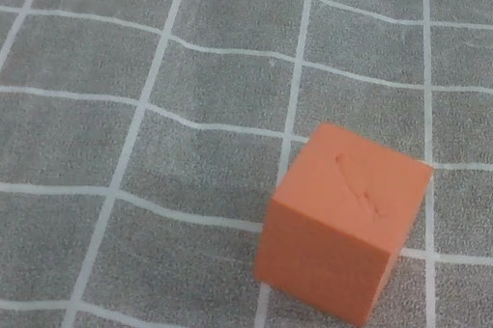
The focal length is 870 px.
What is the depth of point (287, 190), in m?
0.224
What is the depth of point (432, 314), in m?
0.249
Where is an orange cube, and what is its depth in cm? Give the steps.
Location: (344, 221)
Endpoints: (302, 300), (374, 142)
Apparent size = √((374 − 302)² + (300 − 142)²) = 174 px
True size ≈ 4.8 cm
Depth = focal length × true size / apparent size = 870 × 4.8 / 174 = 24.0 cm
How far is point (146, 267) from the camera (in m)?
0.241
